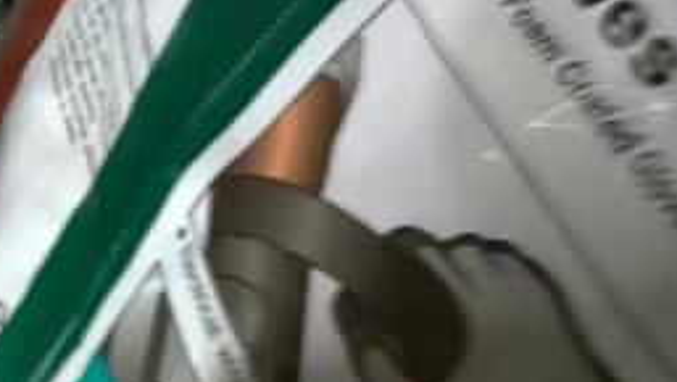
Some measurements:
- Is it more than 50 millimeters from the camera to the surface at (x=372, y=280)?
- Yes.
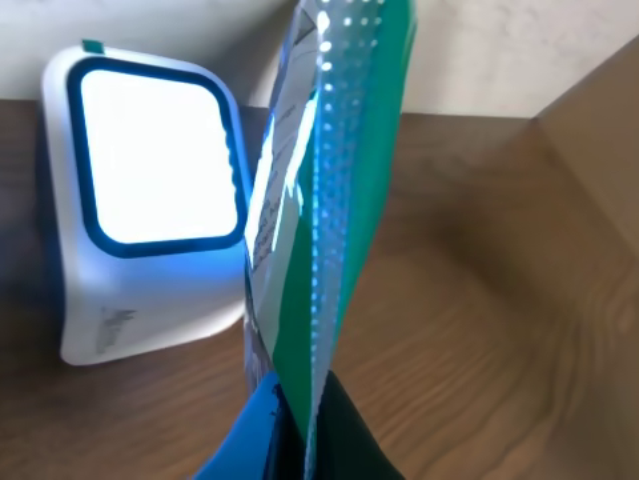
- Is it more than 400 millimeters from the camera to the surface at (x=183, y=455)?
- No.
